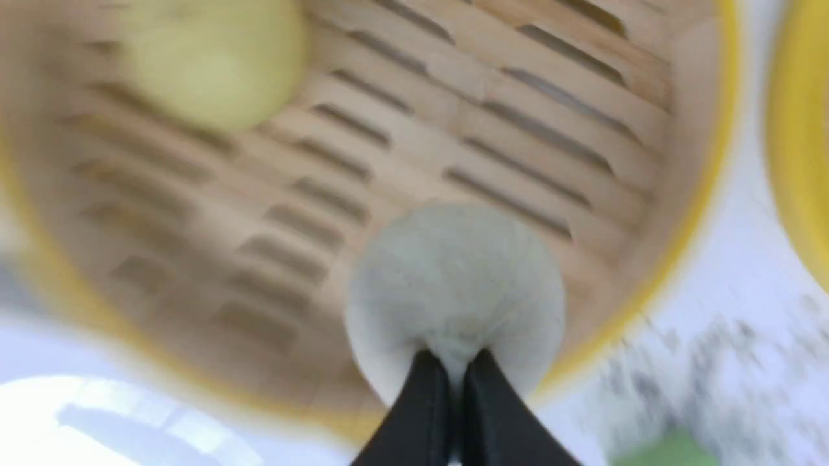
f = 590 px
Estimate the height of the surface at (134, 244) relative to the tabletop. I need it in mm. 23
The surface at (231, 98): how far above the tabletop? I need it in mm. 25
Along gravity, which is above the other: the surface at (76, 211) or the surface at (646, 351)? surface at (76, 211)
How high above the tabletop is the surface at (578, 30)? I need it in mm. 28
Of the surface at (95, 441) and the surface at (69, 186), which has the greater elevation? surface at (69, 186)
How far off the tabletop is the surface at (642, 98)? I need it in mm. 30
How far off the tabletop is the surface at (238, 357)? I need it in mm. 24
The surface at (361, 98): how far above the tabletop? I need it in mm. 24
